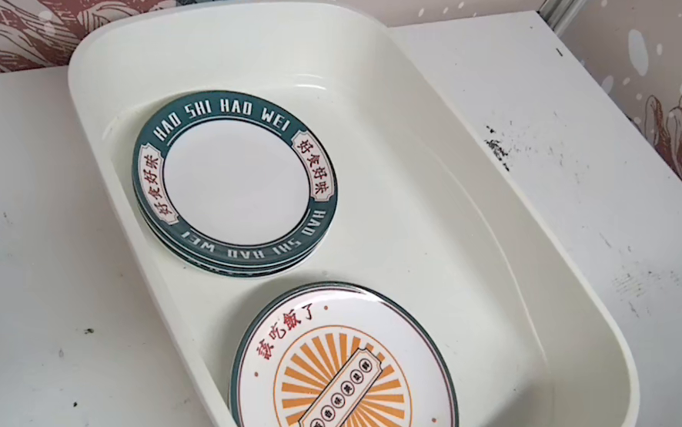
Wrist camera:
depth of the point at (182, 308) (mm):
401
depth order the point at (630, 108) vs the point at (358, 146) - farther:
point at (630, 108)
the point at (630, 108) to the point at (452, 200) straight line (mm):
512
depth reading for the point at (452, 200) (mm):
526
